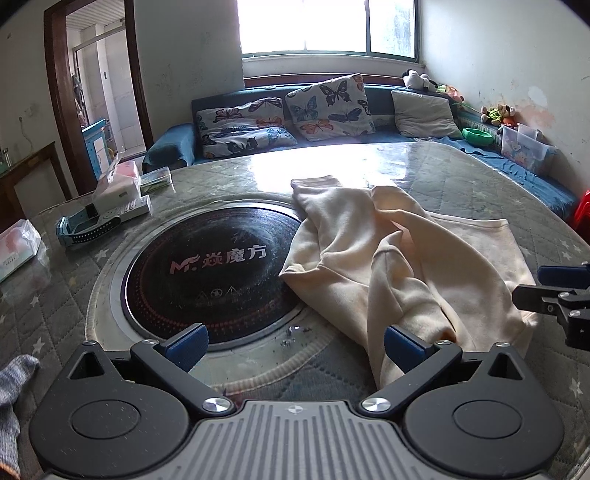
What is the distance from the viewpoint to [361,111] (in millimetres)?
1692

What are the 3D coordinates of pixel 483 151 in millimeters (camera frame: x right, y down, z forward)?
(1313, -771, 1493)

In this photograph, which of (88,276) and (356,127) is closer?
(88,276)

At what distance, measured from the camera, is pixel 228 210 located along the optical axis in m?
0.368

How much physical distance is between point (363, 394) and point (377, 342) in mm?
37

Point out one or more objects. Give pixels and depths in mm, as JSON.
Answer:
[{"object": "round black cooktop", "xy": [207, 273], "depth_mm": 271}]

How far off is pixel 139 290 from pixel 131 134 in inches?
160.26

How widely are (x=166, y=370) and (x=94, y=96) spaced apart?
169.63 inches

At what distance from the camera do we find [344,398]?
6.40 inches

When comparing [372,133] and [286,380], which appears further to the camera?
[372,133]

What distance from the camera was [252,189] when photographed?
40.8 cm

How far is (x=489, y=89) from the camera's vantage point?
1513 mm

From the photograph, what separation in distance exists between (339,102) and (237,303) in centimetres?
182.7

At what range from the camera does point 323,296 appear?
215mm

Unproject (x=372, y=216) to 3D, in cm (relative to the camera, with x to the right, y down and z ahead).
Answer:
(8.1, -4.7, 28.6)

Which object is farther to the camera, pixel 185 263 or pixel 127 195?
pixel 127 195

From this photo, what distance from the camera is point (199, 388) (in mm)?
68

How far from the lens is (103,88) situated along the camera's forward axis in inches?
96.70
